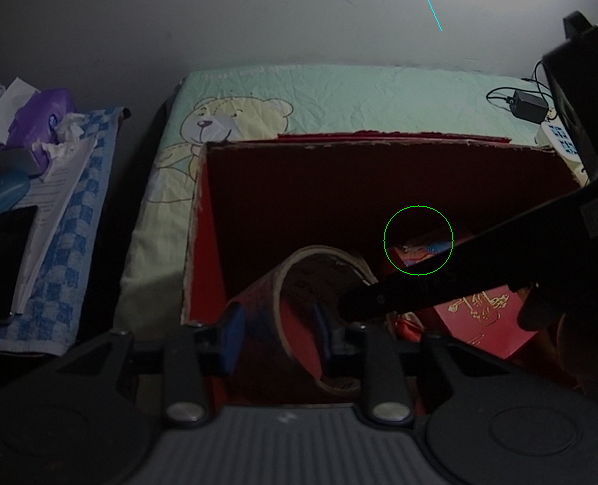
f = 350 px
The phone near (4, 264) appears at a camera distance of 307 mm.
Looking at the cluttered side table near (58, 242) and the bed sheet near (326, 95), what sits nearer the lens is the cluttered side table.
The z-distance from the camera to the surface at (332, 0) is 480 mm.
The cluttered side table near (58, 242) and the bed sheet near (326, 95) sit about 430 mm from each other.
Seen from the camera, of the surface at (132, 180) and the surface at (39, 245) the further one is the surface at (132, 180).
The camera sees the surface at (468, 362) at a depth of 82 mm.
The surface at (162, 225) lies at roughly 345 mm from the camera.
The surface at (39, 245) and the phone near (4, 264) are 56 mm apart.
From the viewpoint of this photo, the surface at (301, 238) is 305 mm away.
